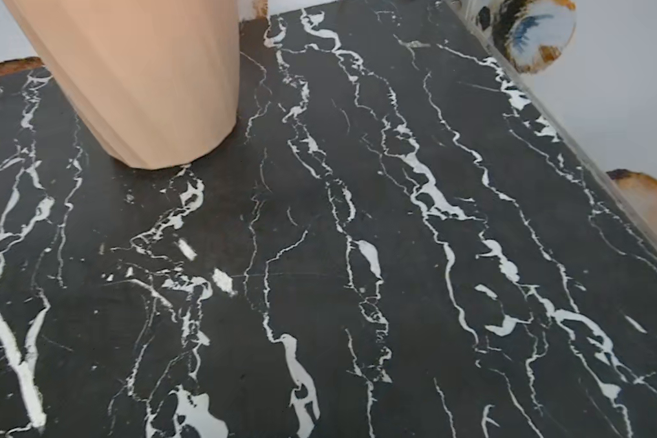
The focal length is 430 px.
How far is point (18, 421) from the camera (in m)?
0.224
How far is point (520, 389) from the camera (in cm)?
20.6
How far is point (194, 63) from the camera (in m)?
0.253
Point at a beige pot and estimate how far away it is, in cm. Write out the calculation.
Pixel: (134, 37)
Edge pixels: (30, 40), (236, 21)
Size in the image = sqrt((236 - 30)^2 + (40 - 21)^2) = 207 px
Real size: about 11.5 cm
Depth = focal length * real size / size in the image = 430 * 11.5 / 207 = 23.9 cm
